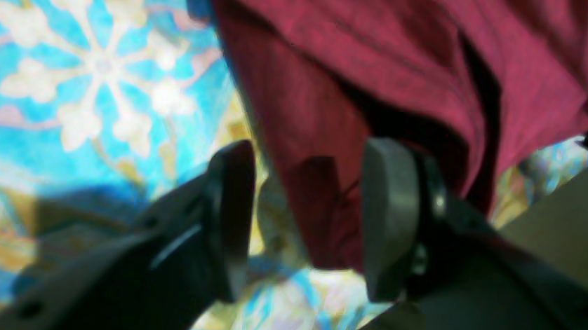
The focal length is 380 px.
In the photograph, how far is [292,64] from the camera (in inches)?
5.98

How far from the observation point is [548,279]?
6.2 centimetres

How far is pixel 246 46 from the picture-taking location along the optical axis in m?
0.15

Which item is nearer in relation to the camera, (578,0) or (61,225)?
(61,225)

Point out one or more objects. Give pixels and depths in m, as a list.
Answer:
- table (75, 73): 0.136 m
- t-shirt (425, 37): 0.168 m

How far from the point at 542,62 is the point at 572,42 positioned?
23 millimetres

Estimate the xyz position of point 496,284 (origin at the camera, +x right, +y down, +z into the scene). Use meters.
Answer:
(0.037, 0.022, 0.066)

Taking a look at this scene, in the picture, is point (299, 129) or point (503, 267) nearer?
point (503, 267)

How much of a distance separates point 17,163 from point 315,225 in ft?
0.34

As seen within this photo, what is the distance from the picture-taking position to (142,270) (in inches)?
2.85

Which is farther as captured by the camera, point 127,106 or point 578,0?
point 578,0

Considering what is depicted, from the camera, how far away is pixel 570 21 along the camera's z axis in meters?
0.21

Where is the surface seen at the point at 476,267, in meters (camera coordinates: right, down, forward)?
(0.036, 0.020, 0.072)

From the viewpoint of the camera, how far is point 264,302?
169mm

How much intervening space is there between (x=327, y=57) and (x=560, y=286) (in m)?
0.11

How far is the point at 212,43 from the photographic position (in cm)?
15.5

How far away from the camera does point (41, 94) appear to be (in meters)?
0.13
